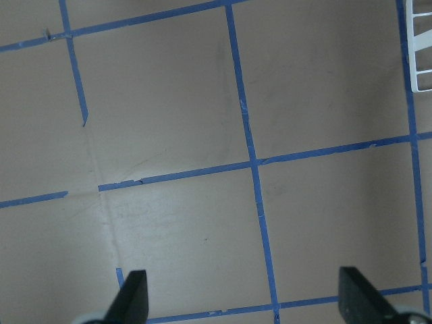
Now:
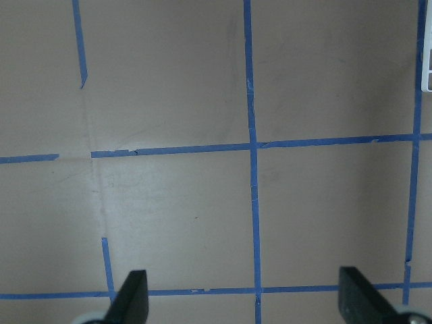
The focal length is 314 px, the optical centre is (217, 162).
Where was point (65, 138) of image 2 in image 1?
[73, 175]
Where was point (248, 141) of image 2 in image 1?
[247, 159]
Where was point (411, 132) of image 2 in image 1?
[408, 133]
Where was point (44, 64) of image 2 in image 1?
[46, 107]
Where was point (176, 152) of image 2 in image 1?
[180, 178]
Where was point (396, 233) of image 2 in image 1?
[407, 235]
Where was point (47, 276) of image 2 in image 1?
[67, 311]
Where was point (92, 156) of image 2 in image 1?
[100, 189]
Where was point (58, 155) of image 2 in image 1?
[67, 192]
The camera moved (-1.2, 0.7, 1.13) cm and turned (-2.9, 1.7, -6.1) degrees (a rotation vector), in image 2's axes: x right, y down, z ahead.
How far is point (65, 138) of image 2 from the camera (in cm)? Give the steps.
Match in image 1: (73, 175)
Lens distortion: small
With the camera's turn undone = (73, 175) rotated by (2.9, -1.7, 6.1) degrees = (62, 143)
Shift in y = 143 - 138 = 5 px, too small to triangulate
Depth by eye ≈ 48.4 cm
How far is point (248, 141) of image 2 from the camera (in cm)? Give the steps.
Match in image 1: (247, 159)
Lens distortion: small
With the camera's turn undone = (247, 159) rotated by (2.9, -1.7, 6.1) degrees = (239, 146)
Shift in x = 239 - 248 = -9 px, too small to triangulate
Depth by eye ≈ 47.1 cm
